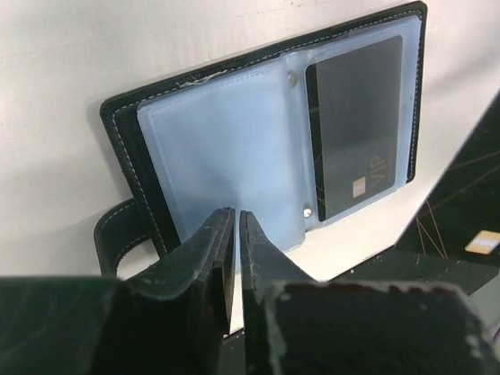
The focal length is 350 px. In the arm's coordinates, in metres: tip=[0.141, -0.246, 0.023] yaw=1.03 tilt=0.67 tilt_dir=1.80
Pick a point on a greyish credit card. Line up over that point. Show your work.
Greyish credit card: at (353, 86)
Spot straight below the gripper: (222, 200)
Error right in the image ≈ 0.062 m
Error up in the image ≈ 0.048 m
Image right, in the arm's axes = (cos(yaw), sin(yaw)) = (cos(1.03), sin(1.03)) = (0.515, 0.857)
Image up, in the arm's axes = (-sin(yaw), cos(yaw)) = (-0.857, 0.515)
Move = error right · image right + error up · image up = 0.062 · (0.515, 0.857) + 0.048 · (-0.857, 0.515) = (-0.009, 0.078) m
New position = tip + move = (0.141, -0.246) + (-0.009, 0.078) = (0.132, -0.168) m
Length of the move = √((-0.009)² + 0.078²) = 0.079 m
Already lined up (within 0.02 m)? 0.079 ≥ 0.02, so no
